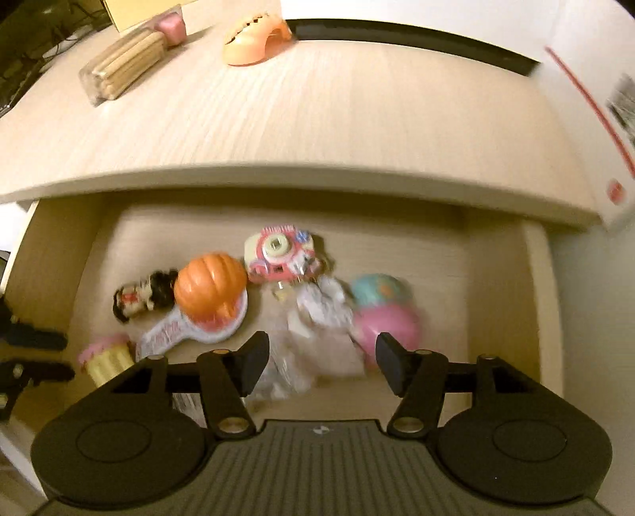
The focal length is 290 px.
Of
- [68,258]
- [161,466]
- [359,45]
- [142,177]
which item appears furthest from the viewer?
[68,258]

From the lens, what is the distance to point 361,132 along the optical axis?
0.126m

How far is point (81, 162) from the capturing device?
136 mm

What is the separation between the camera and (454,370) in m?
0.081

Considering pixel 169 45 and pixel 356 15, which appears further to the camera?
pixel 169 45

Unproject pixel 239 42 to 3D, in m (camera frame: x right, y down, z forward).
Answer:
(-0.056, -0.152, 0.149)

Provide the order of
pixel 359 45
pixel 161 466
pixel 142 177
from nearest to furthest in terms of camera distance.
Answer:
pixel 161 466, pixel 142 177, pixel 359 45

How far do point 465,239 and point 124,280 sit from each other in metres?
0.320

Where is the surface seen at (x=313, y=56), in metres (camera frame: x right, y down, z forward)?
(-0.006, -0.140, 0.159)

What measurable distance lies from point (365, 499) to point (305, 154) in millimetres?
123

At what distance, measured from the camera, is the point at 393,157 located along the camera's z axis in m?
0.119

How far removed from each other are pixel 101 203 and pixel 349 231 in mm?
287

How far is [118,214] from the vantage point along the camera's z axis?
0.269 metres

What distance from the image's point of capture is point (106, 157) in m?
0.134

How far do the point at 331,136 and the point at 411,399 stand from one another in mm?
112

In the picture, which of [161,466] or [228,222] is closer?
[161,466]

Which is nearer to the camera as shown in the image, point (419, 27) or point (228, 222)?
point (419, 27)

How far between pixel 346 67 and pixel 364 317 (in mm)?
164

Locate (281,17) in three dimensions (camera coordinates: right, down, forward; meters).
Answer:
(-0.029, -0.179, 0.153)

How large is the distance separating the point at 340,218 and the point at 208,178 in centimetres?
14.0

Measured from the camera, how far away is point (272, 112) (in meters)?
0.134

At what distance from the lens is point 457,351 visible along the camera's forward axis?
20.5 cm

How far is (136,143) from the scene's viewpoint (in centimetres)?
13.5
